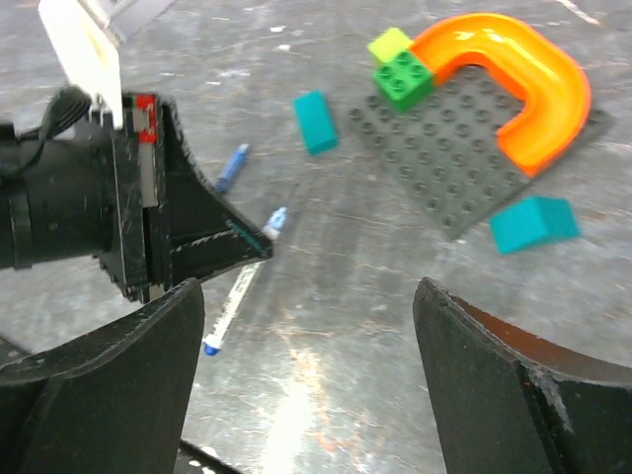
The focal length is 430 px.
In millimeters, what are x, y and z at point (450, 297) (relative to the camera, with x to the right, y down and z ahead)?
(38, 17, 121)

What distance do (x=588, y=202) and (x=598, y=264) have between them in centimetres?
3.9

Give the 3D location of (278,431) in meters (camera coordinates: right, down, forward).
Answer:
(-0.025, 0.130, 0.285)

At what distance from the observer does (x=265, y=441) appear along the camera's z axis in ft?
0.936

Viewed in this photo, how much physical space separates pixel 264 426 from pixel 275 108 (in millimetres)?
251

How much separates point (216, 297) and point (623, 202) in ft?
0.921

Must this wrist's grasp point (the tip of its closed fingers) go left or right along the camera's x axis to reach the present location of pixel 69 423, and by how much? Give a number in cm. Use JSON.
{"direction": "left", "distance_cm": 3.7}

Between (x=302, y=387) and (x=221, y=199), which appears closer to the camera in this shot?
(x=221, y=199)

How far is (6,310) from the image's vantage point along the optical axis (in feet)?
1.318

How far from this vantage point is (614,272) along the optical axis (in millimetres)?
248

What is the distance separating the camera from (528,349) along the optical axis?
8.6 cm

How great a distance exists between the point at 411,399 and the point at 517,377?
207mm

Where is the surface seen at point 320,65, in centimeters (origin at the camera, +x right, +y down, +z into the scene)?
(0.4, -14.6, 36.3)

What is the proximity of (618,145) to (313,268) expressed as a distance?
0.696 ft

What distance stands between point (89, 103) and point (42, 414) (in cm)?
16.5

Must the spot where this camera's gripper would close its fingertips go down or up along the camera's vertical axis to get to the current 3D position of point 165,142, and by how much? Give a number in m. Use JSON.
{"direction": "up", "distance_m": 0.063}

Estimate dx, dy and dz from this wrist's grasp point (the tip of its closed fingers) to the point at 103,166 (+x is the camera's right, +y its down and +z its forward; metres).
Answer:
(-0.091, -0.048, 0.036)

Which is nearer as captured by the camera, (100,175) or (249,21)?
(100,175)

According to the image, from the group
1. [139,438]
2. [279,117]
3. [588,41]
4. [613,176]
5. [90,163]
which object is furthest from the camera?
[279,117]

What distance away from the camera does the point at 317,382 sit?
0.285 meters

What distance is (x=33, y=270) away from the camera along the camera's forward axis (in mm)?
405

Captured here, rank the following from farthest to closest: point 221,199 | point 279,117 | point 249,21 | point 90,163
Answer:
point 249,21, point 279,117, point 221,199, point 90,163

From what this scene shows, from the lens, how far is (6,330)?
395 millimetres

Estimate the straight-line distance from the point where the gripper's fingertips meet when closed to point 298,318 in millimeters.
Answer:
159

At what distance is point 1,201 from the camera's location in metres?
0.164

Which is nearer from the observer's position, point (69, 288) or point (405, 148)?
point (405, 148)

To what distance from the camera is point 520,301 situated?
25.9 centimetres
